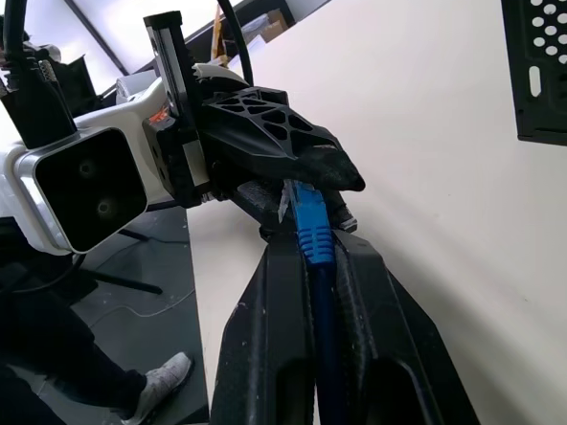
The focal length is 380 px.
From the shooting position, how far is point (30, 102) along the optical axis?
0.135 meters

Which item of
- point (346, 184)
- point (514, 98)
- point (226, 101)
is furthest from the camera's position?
point (514, 98)

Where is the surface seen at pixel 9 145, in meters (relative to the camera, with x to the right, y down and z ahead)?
(-0.106, -0.026, 0.143)

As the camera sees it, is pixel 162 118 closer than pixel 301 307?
No

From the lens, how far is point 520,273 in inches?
7.01

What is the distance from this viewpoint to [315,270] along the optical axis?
82 millimetres

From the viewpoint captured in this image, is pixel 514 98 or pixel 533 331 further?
pixel 514 98

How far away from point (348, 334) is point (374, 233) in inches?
6.84

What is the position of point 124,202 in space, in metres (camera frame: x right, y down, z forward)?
(-0.068, -0.004, 0.161)

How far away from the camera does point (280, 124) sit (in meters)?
0.117

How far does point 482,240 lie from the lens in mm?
199

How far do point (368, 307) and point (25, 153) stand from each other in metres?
0.139

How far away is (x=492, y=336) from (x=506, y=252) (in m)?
0.046

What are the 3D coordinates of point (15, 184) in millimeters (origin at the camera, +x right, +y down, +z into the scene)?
(-102, -11, 140)

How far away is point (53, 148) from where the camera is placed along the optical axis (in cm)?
13.8

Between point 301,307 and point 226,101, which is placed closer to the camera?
point 301,307

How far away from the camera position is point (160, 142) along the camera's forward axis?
0.153 meters

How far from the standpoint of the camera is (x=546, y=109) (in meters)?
0.212

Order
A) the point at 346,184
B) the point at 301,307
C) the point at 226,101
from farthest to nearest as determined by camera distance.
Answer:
the point at 226,101 → the point at 346,184 → the point at 301,307

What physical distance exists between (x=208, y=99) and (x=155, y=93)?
0.030 m

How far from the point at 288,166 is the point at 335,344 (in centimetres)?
5.2

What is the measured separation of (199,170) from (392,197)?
5.39 inches

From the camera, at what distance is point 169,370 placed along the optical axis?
1.199m
